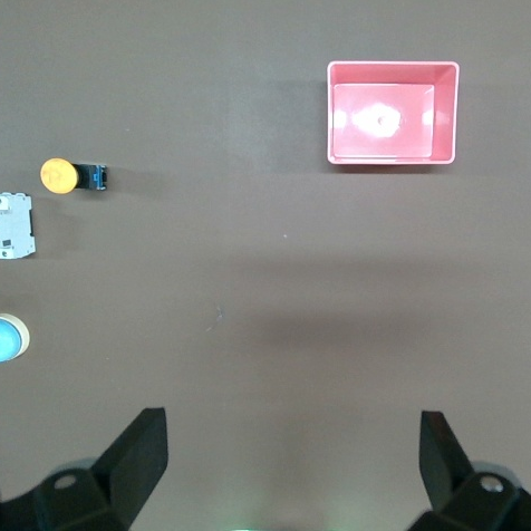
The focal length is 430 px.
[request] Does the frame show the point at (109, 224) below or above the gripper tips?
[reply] Above.
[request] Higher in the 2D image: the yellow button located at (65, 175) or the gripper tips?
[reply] The yellow button located at (65, 175).
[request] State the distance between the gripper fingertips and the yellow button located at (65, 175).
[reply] 44.8cm.
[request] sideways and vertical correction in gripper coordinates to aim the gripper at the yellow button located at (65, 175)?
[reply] Left 27.7cm, up 12.2cm.
